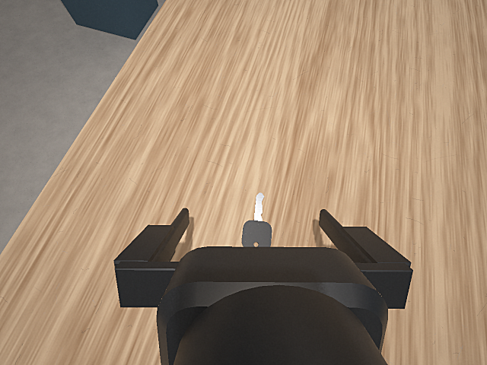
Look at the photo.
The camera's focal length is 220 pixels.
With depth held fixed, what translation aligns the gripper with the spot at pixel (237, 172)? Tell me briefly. Approximately 1.4 centimeters left and 2.7 centimeters up.
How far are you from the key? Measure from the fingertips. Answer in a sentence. I'd put it at 1.9 centimeters.
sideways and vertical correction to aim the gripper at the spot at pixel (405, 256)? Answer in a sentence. It needs 13.1 centimeters right and 3.9 centimeters down.
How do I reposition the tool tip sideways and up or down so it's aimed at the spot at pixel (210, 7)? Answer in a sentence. The offset is 5.1 centimeters left and 22.0 centimeters up.
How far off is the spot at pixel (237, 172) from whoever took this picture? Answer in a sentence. It's 20.7 centimeters away.
